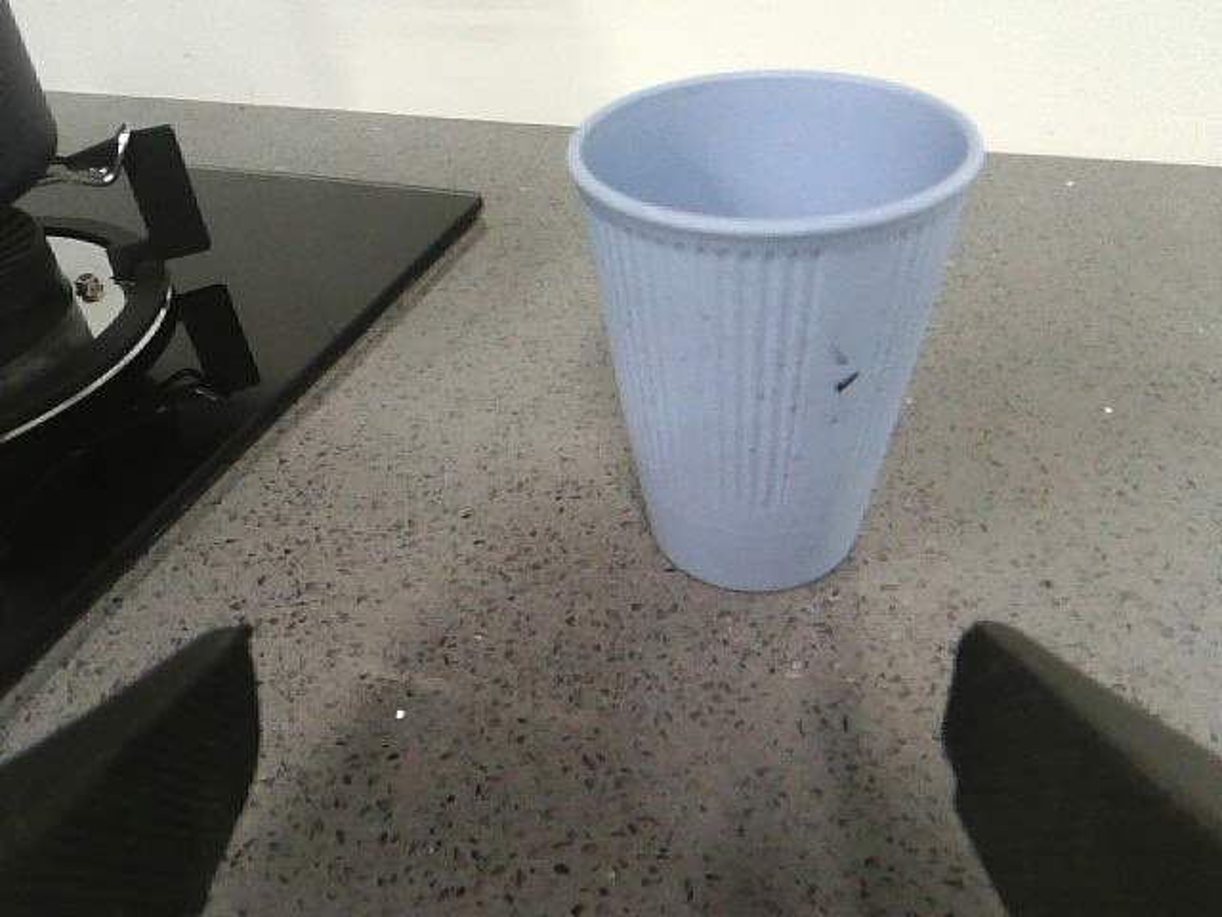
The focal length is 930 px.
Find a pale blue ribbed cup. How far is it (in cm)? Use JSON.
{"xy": [816, 306], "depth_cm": 16.7}
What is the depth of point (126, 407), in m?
0.307
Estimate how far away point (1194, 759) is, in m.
0.077
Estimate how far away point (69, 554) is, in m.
0.254
